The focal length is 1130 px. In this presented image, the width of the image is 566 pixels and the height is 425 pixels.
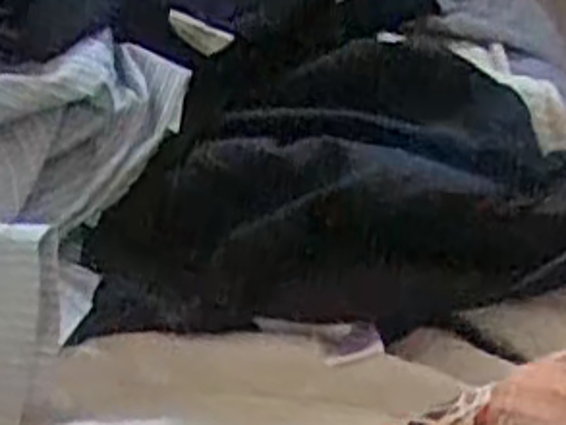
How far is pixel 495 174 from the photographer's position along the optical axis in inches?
23.06

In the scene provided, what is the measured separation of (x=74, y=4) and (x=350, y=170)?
208 mm

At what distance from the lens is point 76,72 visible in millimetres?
570

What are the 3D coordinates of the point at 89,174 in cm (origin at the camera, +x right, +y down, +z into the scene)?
(-10.4, -2.0, 60.4)

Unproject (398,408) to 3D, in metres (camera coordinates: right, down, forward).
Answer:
(0.057, 0.096, 0.552)

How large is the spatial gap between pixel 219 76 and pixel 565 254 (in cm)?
21.7

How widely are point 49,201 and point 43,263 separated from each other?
0.095 m

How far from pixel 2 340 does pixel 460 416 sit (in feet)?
0.773

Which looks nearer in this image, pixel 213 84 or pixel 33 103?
pixel 33 103

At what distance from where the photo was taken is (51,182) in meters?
0.598

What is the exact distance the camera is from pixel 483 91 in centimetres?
67.1

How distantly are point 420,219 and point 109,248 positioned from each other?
0.174 m

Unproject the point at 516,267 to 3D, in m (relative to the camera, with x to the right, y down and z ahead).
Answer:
(0.118, 0.028, 0.574)

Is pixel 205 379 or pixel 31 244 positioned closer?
pixel 31 244

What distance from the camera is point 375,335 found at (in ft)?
1.819

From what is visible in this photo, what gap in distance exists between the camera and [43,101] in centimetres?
56.6

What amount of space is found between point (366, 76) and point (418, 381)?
182 millimetres

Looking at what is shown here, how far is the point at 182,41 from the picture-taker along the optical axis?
64.9cm

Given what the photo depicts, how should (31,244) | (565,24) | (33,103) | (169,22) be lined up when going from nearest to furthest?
(31,244)
(33,103)
(169,22)
(565,24)

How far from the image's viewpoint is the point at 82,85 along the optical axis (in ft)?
1.888

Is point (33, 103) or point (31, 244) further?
point (33, 103)

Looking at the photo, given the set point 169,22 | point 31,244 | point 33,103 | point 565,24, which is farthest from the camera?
point 565,24

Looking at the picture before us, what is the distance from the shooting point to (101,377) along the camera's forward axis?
576mm
